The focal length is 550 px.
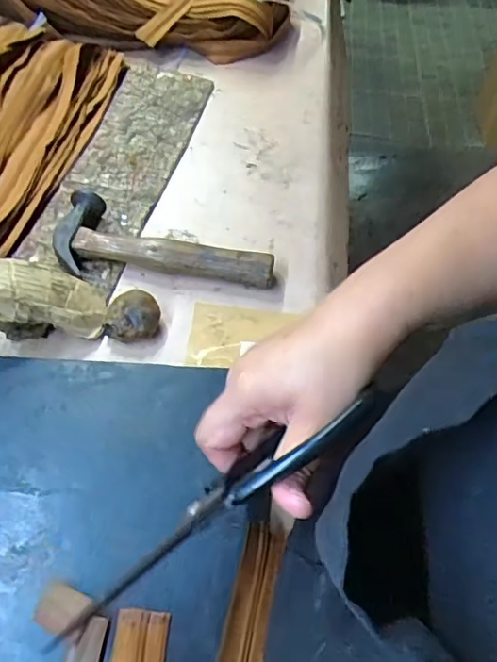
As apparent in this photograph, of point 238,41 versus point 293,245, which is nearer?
point 293,245

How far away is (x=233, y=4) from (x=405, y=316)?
1.745 feet

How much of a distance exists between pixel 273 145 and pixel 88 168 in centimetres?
20.5

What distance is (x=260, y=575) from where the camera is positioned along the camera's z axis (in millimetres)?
353

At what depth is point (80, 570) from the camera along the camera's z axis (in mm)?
351

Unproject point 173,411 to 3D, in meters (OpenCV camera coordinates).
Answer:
(-0.055, 0.058, 0.411)

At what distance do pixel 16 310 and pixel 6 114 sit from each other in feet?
0.90

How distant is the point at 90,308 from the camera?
46.3cm

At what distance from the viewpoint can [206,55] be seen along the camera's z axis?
2.313 ft

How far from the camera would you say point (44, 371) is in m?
0.43

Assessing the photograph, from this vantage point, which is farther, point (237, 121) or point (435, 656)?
point (237, 121)

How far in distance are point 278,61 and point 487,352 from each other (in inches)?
24.14

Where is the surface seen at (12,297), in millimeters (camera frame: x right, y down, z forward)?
(-176, -26, 416)

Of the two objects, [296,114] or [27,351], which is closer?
[27,351]

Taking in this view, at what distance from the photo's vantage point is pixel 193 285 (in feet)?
1.65

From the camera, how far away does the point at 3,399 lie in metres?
0.41

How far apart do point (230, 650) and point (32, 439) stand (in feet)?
0.62

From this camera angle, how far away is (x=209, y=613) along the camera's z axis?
0.34m

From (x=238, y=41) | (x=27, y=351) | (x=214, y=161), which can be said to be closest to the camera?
(x=27, y=351)

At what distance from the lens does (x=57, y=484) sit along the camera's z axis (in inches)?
15.01

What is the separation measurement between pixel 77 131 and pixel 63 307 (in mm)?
242

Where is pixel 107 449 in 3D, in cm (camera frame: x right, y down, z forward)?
(-9.9, 8.2, 39.5)

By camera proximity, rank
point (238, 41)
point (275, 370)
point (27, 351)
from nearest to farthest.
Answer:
point (275, 370), point (27, 351), point (238, 41)
